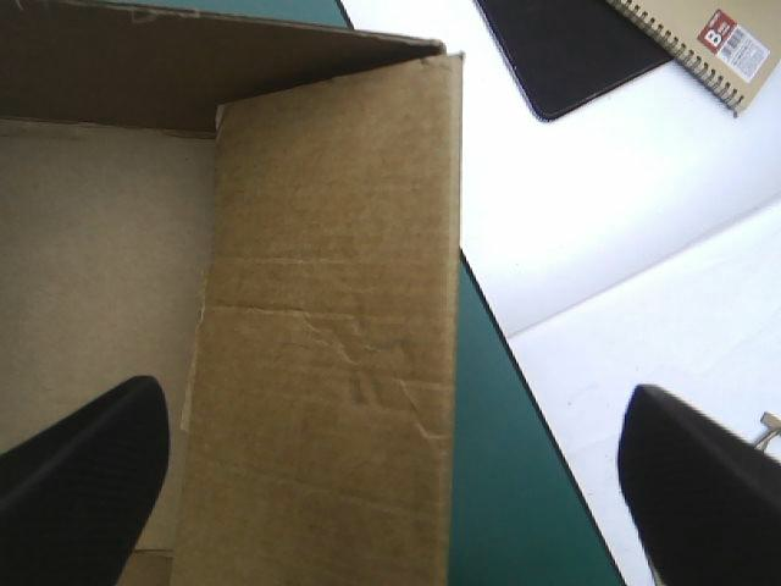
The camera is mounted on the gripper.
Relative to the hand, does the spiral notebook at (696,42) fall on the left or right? Right
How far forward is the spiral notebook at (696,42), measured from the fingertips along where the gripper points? 364 mm
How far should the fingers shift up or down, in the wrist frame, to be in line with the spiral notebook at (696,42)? Up: 68 mm
